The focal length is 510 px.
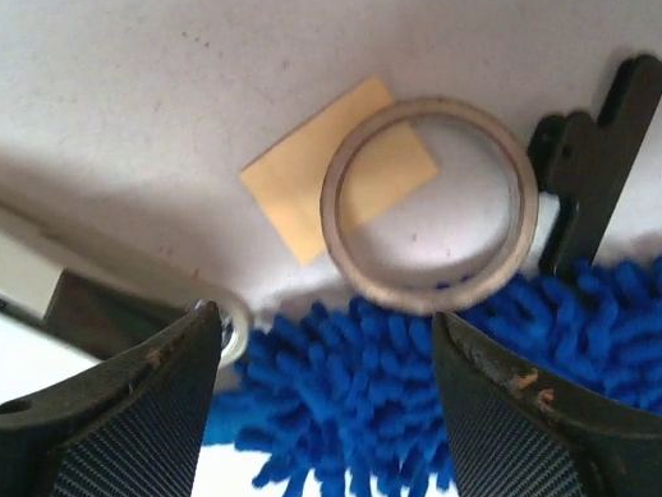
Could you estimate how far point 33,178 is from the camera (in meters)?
0.243

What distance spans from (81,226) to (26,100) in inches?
2.53

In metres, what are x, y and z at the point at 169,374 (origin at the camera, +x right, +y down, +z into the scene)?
(-0.033, 0.026, 0.102)

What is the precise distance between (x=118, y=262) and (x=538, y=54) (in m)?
0.212

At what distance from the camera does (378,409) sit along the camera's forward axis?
8.36 inches

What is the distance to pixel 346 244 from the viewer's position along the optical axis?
0.231 m

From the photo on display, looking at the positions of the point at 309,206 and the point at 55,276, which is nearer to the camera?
the point at 55,276

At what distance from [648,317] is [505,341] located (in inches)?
2.16

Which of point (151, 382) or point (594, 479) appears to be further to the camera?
point (151, 382)

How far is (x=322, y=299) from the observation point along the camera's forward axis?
23.9cm

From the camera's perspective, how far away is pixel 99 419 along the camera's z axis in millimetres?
73

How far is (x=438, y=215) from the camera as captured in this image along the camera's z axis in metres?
0.231

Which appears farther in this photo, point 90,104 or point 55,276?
point 90,104

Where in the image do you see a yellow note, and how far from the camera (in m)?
[309,193], 0.230 m

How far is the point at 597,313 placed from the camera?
20.4cm

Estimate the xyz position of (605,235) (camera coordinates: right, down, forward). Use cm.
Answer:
(12.4, -0.6, 22.7)

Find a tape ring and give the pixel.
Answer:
[430, 199]

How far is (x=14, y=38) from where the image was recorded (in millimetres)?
237

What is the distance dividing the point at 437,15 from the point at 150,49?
0.428 feet
